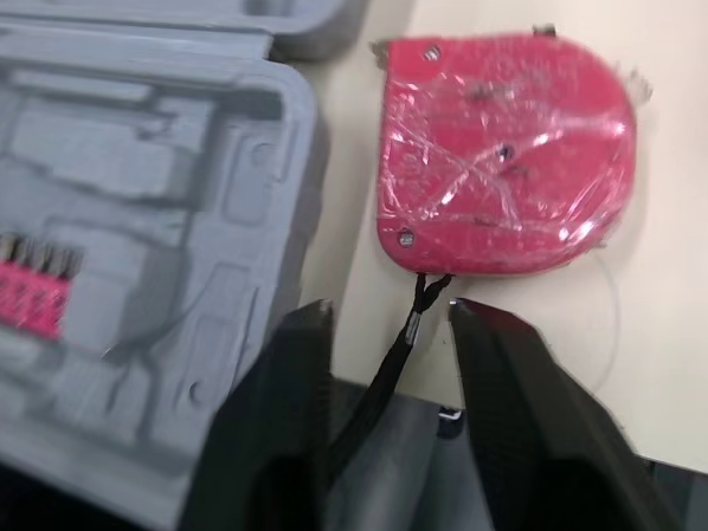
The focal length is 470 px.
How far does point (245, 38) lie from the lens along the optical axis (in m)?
0.125

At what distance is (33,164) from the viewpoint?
0.159 metres

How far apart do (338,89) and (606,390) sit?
0.114 m

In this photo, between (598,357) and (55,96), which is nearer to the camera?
(598,357)

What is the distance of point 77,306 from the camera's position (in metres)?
0.135

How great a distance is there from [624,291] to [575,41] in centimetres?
6.9

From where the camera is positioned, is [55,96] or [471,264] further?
[55,96]

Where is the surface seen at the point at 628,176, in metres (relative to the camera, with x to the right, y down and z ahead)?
(0.063, -0.021, 0.106)

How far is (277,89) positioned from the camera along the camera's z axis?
0.119 meters

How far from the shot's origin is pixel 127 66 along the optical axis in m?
0.134

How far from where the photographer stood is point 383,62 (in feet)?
0.446

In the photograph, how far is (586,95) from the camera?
0.109 m

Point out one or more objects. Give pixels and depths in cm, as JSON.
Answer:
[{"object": "thin black strap", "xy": [385, 362], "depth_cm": 12.3}, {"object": "pink plastic tape measure", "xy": [503, 149], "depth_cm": 11.2}]

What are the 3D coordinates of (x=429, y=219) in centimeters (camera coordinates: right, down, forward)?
(1.8, -1.1, 11.4)

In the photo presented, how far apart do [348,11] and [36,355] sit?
0.458 ft

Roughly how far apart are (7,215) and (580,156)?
180 millimetres

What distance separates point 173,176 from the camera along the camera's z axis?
0.133m

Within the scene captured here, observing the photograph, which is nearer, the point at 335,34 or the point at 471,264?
the point at 471,264
